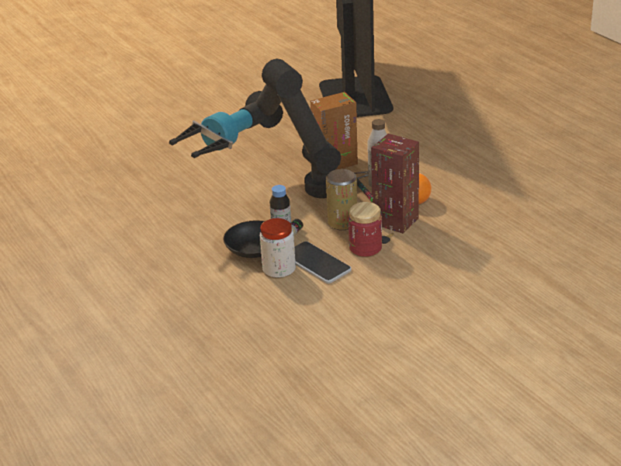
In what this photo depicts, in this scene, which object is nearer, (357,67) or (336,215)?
(336,215)

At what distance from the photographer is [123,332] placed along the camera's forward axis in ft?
7.336

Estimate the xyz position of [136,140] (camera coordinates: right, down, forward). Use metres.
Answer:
(-0.443, -0.236, 2.890)

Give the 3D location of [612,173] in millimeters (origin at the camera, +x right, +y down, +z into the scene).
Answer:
(704, -138, 2648)

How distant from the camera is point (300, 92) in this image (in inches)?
96.95

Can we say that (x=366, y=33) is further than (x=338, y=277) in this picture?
Yes

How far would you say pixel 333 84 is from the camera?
3.081m

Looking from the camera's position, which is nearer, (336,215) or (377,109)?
(336,215)

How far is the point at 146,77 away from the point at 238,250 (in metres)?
0.936

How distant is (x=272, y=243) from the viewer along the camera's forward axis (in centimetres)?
231.0

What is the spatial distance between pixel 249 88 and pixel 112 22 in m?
0.667

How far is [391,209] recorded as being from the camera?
8.075ft

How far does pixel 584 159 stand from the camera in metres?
2.707

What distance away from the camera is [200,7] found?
3.601 m

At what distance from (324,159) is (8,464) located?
39.17 inches

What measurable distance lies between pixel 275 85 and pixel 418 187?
382mm

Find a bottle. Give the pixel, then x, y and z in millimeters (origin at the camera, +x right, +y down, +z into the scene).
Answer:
(279, 203), at (-66, -63, 2462)

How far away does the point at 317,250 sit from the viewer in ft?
7.960
